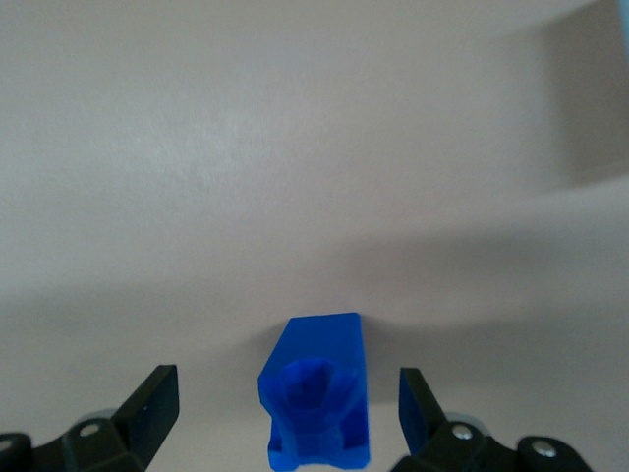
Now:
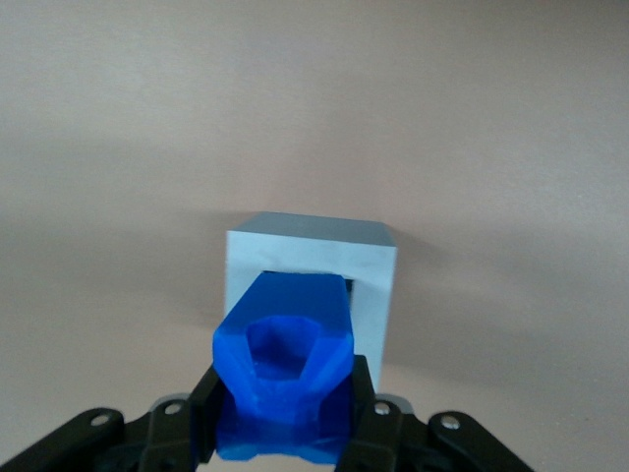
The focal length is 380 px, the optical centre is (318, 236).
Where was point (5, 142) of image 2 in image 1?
[258, 41]
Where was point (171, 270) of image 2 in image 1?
[510, 121]
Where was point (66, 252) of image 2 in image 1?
[364, 151]
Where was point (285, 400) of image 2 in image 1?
moved
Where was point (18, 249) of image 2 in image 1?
[301, 172]
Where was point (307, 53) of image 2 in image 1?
out of view
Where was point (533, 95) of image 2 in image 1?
out of view
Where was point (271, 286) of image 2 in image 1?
moved
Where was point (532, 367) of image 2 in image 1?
out of view
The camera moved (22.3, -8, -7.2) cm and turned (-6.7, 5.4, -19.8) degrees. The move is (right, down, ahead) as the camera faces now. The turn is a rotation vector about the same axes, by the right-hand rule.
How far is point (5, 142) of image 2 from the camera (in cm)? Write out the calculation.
Match in image 1: (258, 41)
Lens distortion: small
Corrected for the turn = (258, 41) rotated by (6.7, -5.4, 19.8) degrees = (300, -37)
Parallax in x = 300 - 5 = 295 px
Pixels from centre = 300 - 318 = -18 px
Depth = (focal length × move right - pixels from centre × move ahead) / parallax = (380 × 22.3 - (-18) × (-7.2)) / 295 = (8474 - 129.6) / 295 = 8344.4 / 295 = 28.3 cm
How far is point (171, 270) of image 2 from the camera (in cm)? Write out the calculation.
Match in image 1: (510, 121)
Lens distortion: small
Corrected for the turn = (510, 121) rotated by (6.7, -5.4, 19.8) degrees = (507, 144)
Parallax in x = 507 - 171 = 336 px
Pixels from centre = 507 - 318 = 189 px
Depth = (focal length × move right - pixels from centre × move ahead) / parallax = (380 × 22.3 - 189 × (-7.2)) / 336 = (8474 - (-1360.8)) / 336 = 9834.8 / 336 = 29.3 cm
